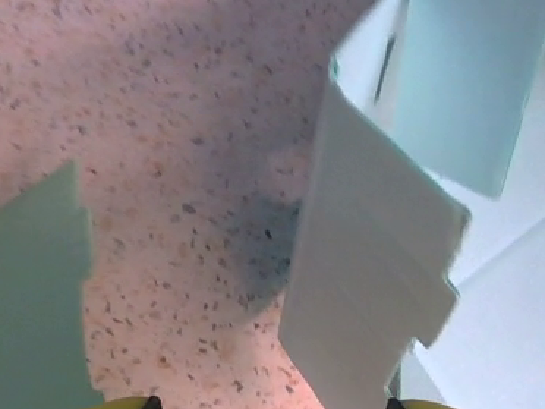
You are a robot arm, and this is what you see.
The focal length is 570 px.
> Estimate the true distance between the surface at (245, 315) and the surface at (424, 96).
approximately 9.3 centimetres
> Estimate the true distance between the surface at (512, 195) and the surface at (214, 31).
approximately 14.3 centimetres
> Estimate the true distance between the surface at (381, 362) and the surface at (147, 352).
approximately 8.3 centimetres
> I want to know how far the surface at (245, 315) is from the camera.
approximately 18.9 centimetres
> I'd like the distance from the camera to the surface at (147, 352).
approximately 17.5 centimetres
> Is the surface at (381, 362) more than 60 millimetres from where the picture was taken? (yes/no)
yes
